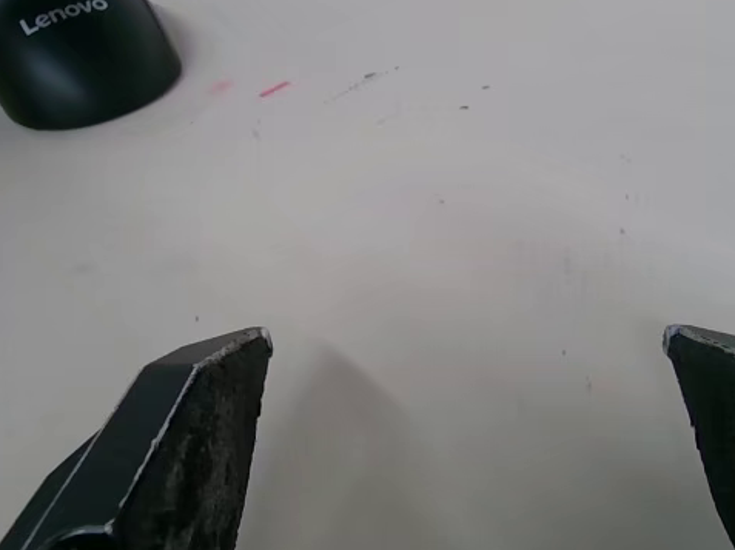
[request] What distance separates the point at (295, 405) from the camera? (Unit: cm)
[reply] Roughly 10.9 centimetres
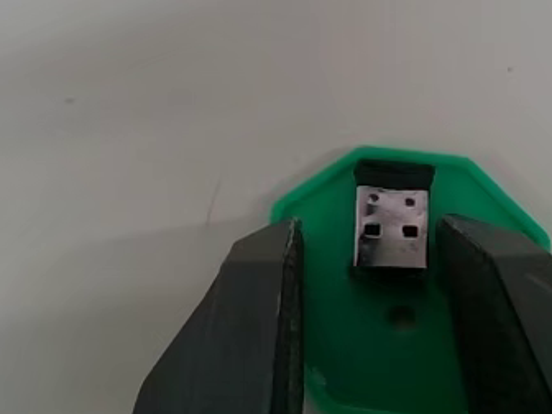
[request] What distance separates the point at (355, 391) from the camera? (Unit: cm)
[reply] Roughly 9.8 centimetres
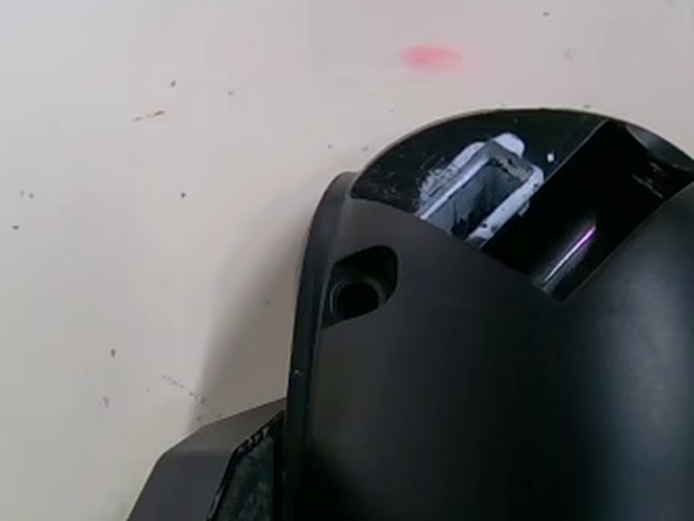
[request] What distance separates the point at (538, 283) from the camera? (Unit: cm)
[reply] Roughly 8.8 centimetres
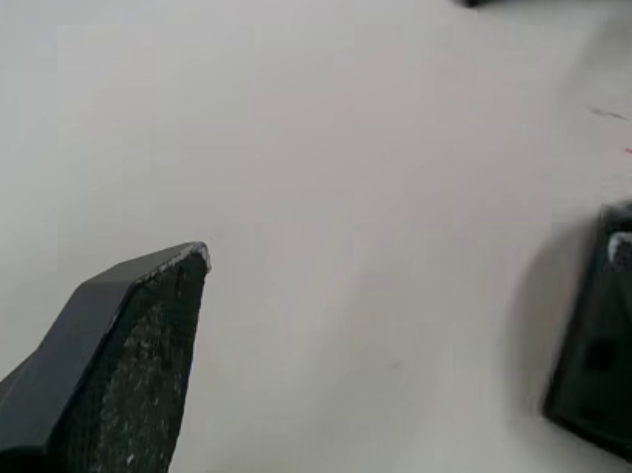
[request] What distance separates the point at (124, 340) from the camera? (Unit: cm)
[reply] Roughly 7.1 centimetres
